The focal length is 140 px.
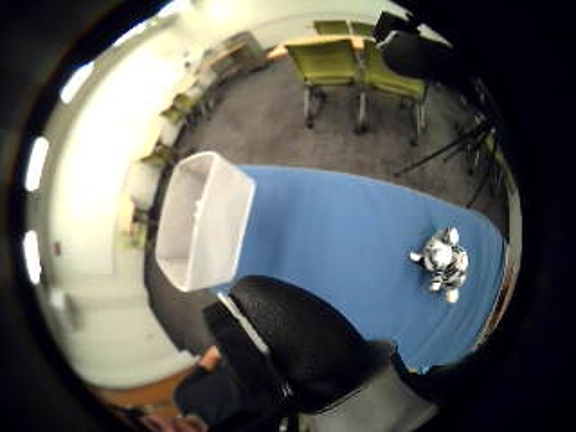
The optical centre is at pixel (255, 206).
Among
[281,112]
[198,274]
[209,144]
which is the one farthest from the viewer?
[209,144]

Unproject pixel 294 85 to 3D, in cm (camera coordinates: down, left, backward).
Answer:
(-160.0, -49.9, -141.4)

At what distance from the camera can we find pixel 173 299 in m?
1.510

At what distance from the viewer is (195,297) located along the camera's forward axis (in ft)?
4.369

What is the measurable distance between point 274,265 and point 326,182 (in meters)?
0.253

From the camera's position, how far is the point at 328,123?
1077mm

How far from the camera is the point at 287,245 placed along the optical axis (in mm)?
345

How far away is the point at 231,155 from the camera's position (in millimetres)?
1572

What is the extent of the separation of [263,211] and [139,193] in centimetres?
258.6

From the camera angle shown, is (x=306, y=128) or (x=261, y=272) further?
(x=306, y=128)

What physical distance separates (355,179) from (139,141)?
298.1cm

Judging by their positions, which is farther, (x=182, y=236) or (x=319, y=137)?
(x=319, y=137)

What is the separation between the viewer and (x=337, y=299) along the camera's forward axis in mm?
255

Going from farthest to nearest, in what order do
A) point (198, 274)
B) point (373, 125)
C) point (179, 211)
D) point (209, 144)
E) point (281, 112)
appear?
point (209, 144)
point (281, 112)
point (373, 125)
point (179, 211)
point (198, 274)

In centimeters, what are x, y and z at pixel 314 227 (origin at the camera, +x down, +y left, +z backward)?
(5.0, -14.0, -32.1)

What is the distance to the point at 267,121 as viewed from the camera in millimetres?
1448

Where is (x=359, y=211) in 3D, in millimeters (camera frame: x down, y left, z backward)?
(10, -235, -274)

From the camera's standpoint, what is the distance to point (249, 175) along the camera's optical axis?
0.453 metres

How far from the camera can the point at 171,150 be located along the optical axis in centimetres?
188.1

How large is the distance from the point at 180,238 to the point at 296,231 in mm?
368

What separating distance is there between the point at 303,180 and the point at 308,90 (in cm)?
118.7

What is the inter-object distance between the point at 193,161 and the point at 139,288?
2975 mm

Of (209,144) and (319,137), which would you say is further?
(209,144)
